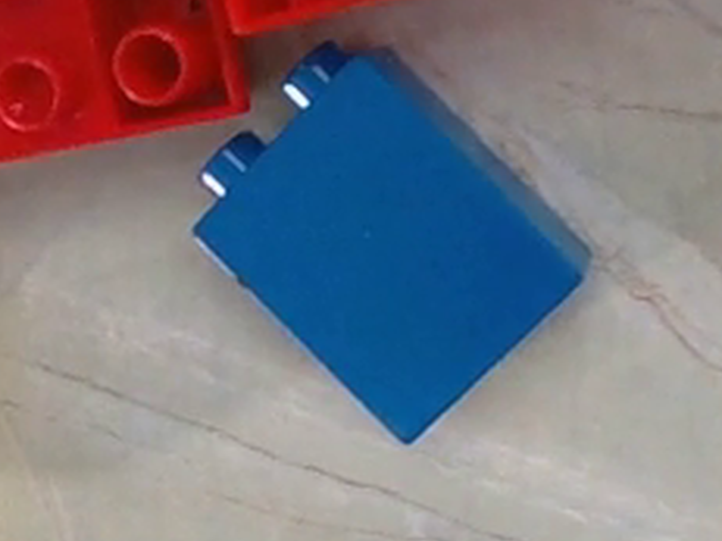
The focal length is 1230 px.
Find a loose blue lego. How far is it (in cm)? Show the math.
Pixel: (392, 236)
Edge pixels: (278, 128), (506, 356)
Size in the image = sqrt((506 - 278)**2 + (356 - 128)**2) = 322 px
Physical size ~ 3.9 cm
Depth = focal length * physical size / size in the image = 1230 * 3.9 / 322 = 14.9 cm
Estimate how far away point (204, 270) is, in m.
0.17
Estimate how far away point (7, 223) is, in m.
0.17
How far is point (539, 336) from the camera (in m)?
0.16
